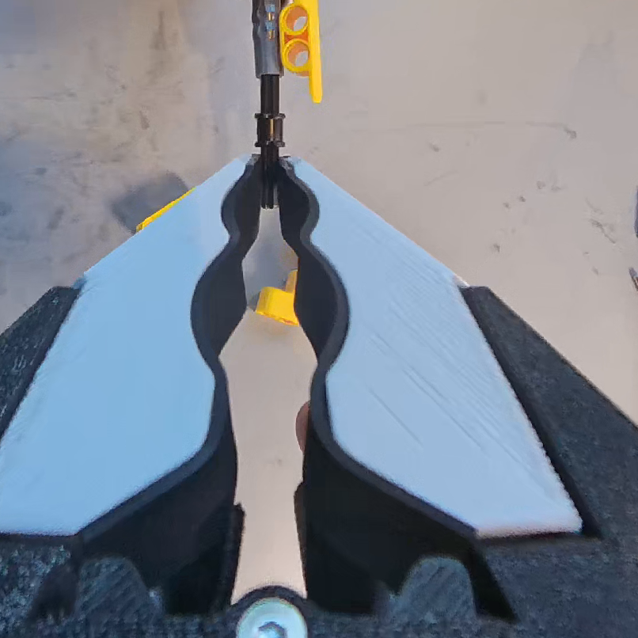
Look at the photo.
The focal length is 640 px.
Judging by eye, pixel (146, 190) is 184 mm from the camera.
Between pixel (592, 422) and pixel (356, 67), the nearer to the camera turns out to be pixel (592, 422).
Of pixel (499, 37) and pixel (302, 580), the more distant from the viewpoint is pixel (499, 37).
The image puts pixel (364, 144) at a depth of 226 mm.
